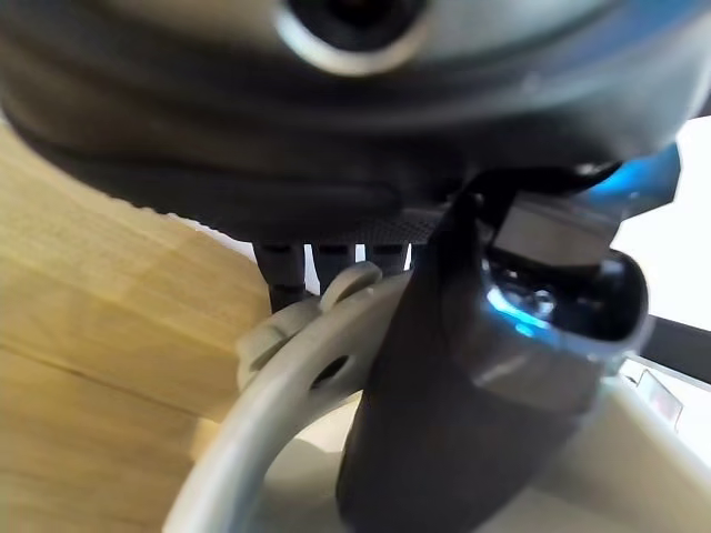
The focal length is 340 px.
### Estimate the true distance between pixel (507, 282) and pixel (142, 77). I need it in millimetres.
Approximately 59 mm.

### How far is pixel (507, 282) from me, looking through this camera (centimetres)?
I'd estimate 5.6 cm.

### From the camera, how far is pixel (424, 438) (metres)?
Roughly 0.064 m.

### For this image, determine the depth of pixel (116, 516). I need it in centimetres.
Somewhere near 10.0 cm.

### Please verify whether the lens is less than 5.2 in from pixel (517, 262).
yes

